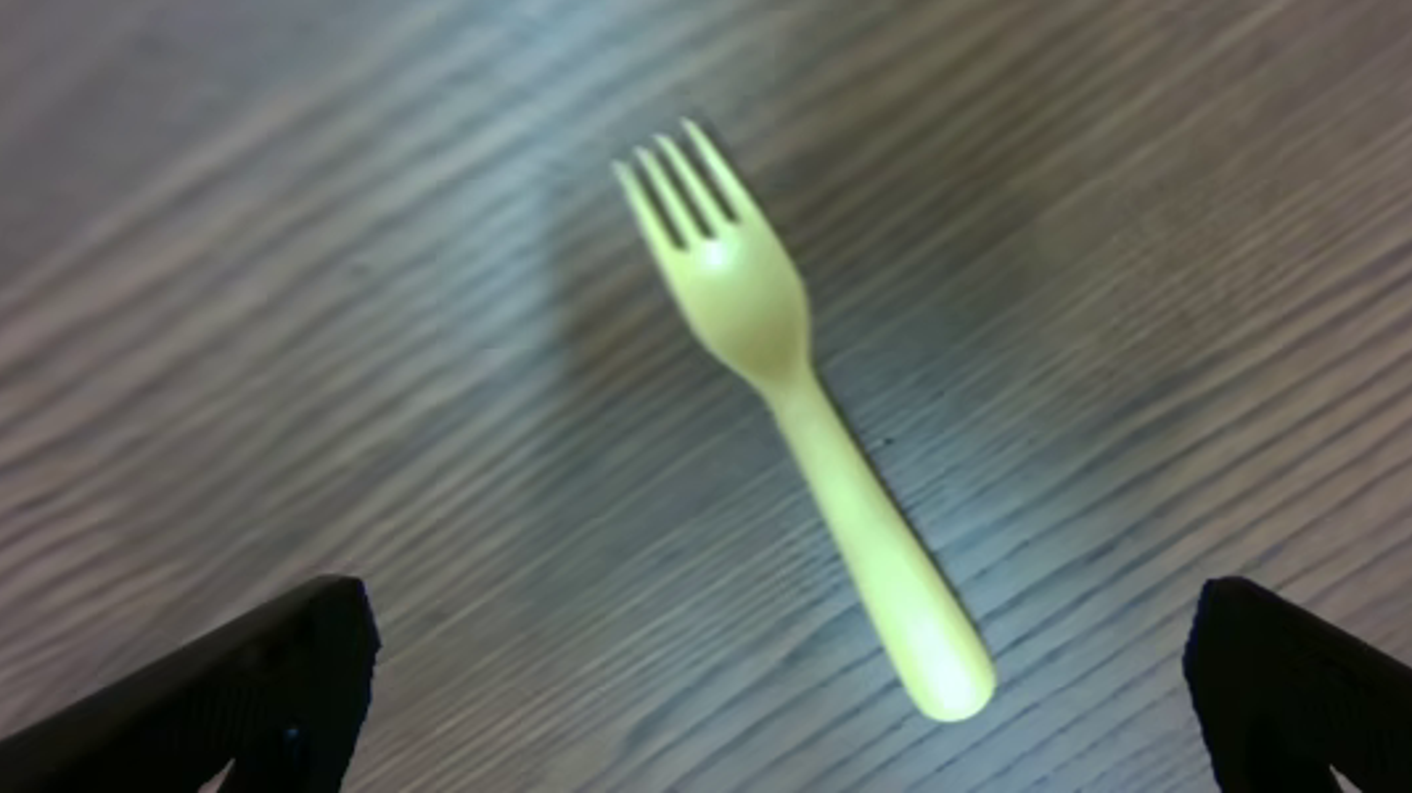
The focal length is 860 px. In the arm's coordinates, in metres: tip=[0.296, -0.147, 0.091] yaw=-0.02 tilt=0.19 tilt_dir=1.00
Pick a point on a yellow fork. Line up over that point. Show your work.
Yellow fork: at (731, 276)
Where the gripper would land: (725, 360)
Gap right in the image ≈ 0.002 m
Gap up in the image ≈ 0.018 m
Image right, in the arm's axes = (cos(yaw), sin(yaw)) = (cos(-0.02), sin(-0.02)) = (1.000, -0.020)
Image up, in the arm's axes = (-sin(yaw), cos(yaw)) = (0.020, 1.000)
Move = gap right × image right + gap up × image up = 0.002 × (1.000, -0.020) + 0.018 × (0.020, 1.000) = (0.002, 0.018) m
New position = tip + move = (0.296, -0.147) + (0.002, 0.018) = (0.298, -0.129) m
Distance to move = √(0.002² + 0.018²) = 0.018 m
Lined up before the move (within 0.02 m)? 0.018 < 0.02, so yes
